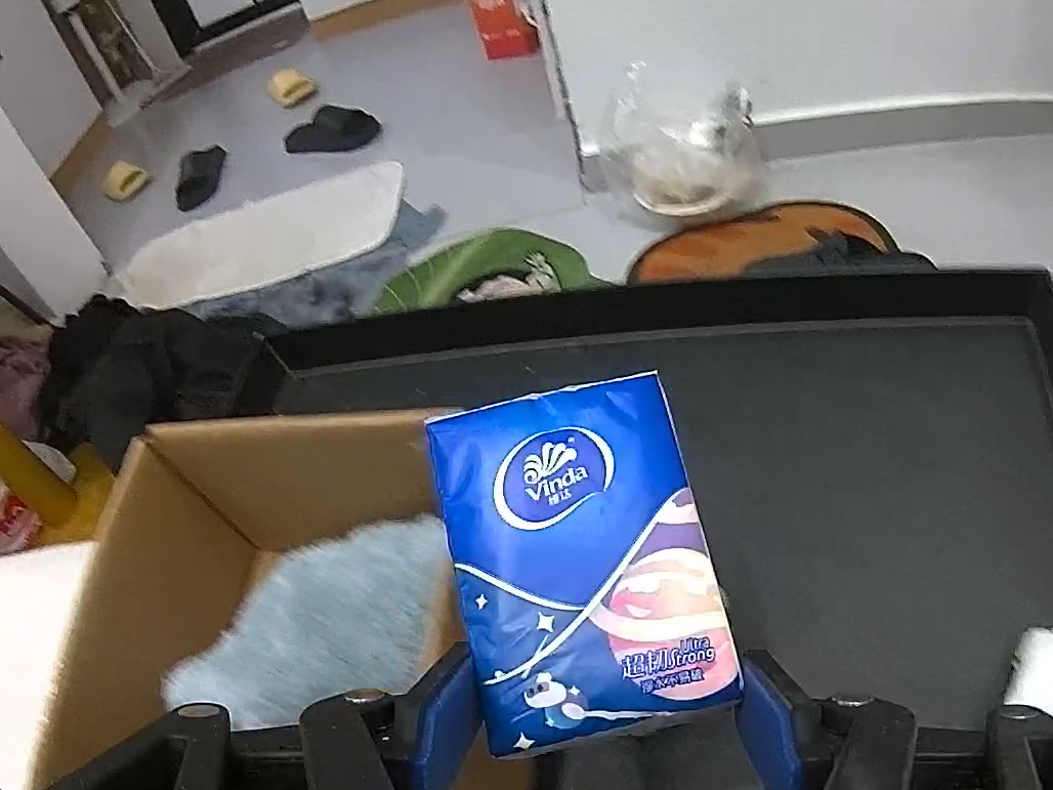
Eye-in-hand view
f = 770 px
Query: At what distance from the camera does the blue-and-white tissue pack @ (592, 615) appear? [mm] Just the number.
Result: 131
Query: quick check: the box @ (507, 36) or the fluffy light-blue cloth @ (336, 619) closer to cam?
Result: fluffy light-blue cloth
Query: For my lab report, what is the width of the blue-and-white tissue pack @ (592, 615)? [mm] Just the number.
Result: 45
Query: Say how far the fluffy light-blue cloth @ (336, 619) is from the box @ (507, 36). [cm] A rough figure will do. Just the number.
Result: 168
